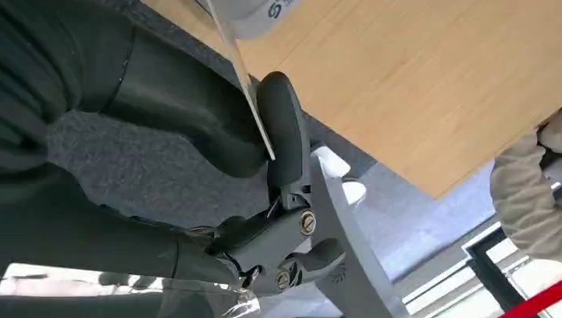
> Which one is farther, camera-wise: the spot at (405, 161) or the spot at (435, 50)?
The spot at (405, 161).
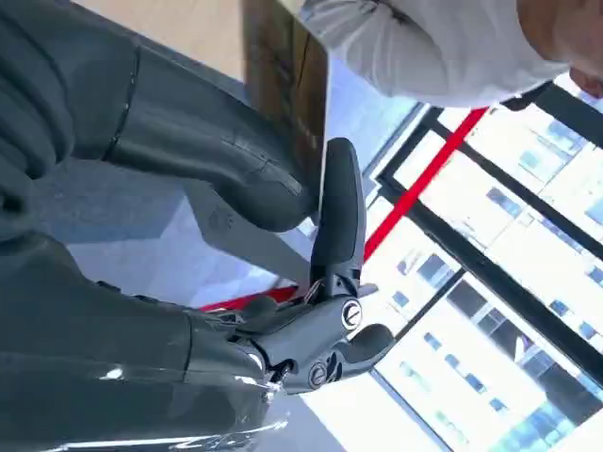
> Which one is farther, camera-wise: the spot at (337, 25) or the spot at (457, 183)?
The spot at (457, 183).
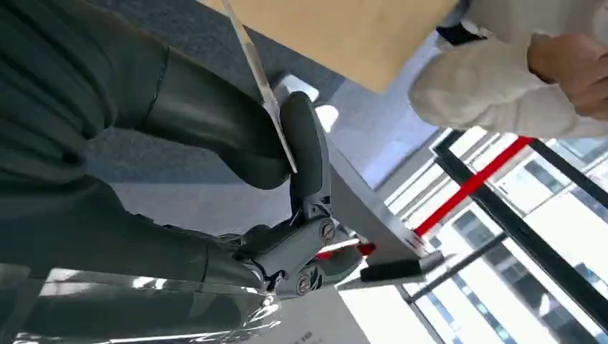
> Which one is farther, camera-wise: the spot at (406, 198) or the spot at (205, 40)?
The spot at (406, 198).
